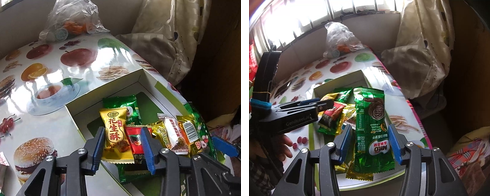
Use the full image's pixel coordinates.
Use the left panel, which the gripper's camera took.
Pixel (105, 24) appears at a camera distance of 45.8 cm.
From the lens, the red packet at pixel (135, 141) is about 12.4 cm away.
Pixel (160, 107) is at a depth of 19.1 cm.
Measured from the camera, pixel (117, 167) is 12.0 cm away.
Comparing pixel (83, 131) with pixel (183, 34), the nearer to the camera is pixel (83, 131).
